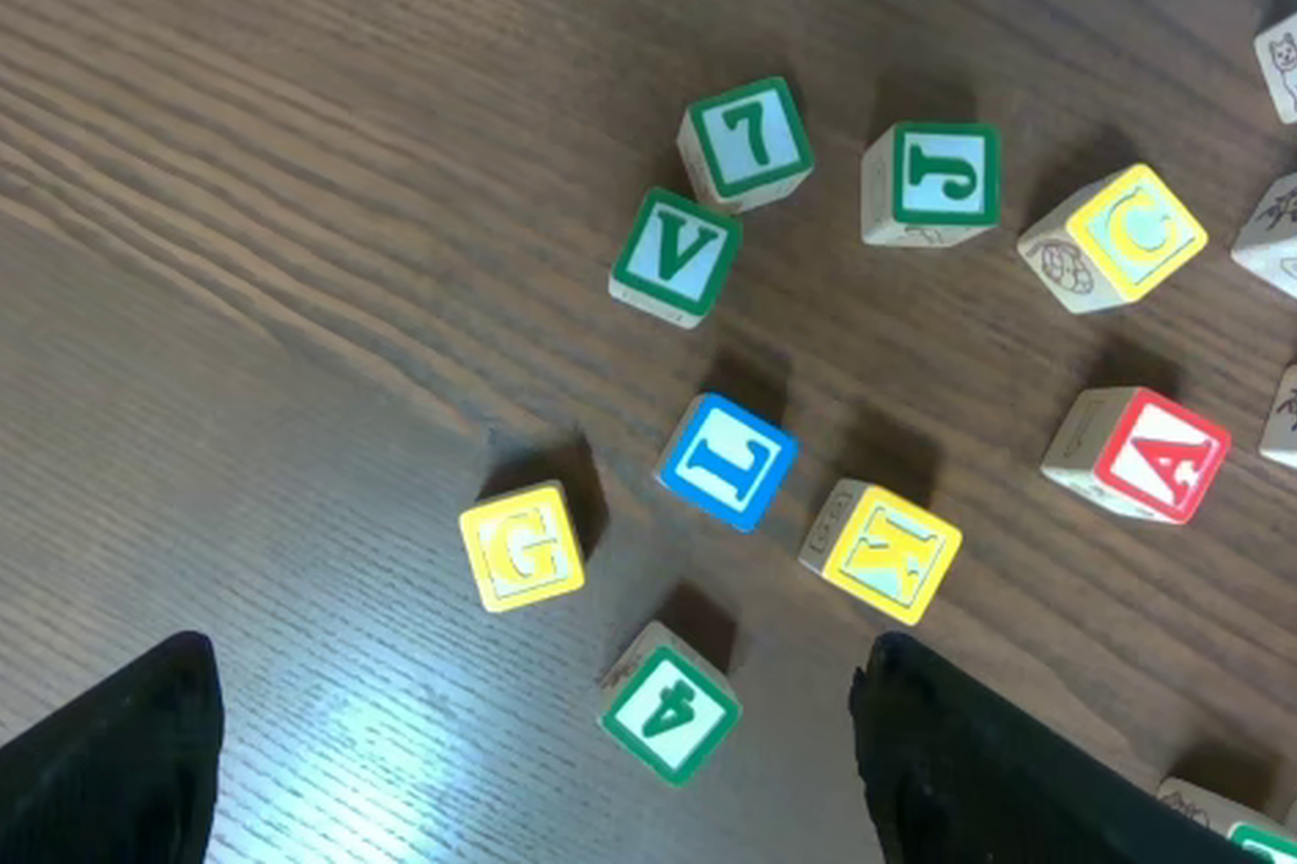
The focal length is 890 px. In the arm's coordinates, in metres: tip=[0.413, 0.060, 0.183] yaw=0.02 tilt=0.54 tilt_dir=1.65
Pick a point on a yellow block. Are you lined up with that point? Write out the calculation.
Yellow block: at (519, 538)
Where the gripper would land: (546, 536)
Error right in the picture ≈ -0.007 m
Error up in the picture ≈ -0.001 m
Picture right, in the arm's axes = (cos(yaw), sin(yaw)) = (cos(0.02), sin(0.02)) = (1.000, 0.020)
Picture up, in the arm's axes = (-sin(yaw), cos(yaw)) = (-0.020, 1.000)
Move = error right * picture right + error up * picture up = -0.007 * (1.000, 0.020) + (-0.001) * (-0.020, 1.000) = (-0.007, -0.001) m
Goal = tip + move = (0.413, 0.060) + (-0.007, -0.001) = (0.406, 0.059) m
Distance to move = sqrt((-0.007)^2 + (-0.001)^2) = 0.007 m
Lined up (within 0.02 m)? 0.007 < 0.02, so yes
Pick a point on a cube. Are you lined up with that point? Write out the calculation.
Cube: at (1117, 237)
Where the gripper would land: (546, 536)
Error right in the picture ≈ 0.162 m
Error up in the picture ≈ 0.085 m
Picture right, in the arm's axes = (cos(yaw), sin(yaw)) = (cos(0.02), sin(0.02)) = (1.000, 0.020)
Picture up, in the arm's axes = (-sin(yaw), cos(yaw)) = (-0.020, 1.000)
Move = error right * picture right + error up * picture up = 0.162 * (1.000, 0.020) + 0.085 * (-0.020, 1.000) = (0.160, 0.088) m
Goal = tip + move = (0.413, 0.060) + (0.160, 0.088) = (0.573, 0.148) m
Distance to move = sqrt(0.160^2 + 0.088^2) = 0.183 m
Lined up (within 0.02 m)? 0.183 >= 0.02, so no
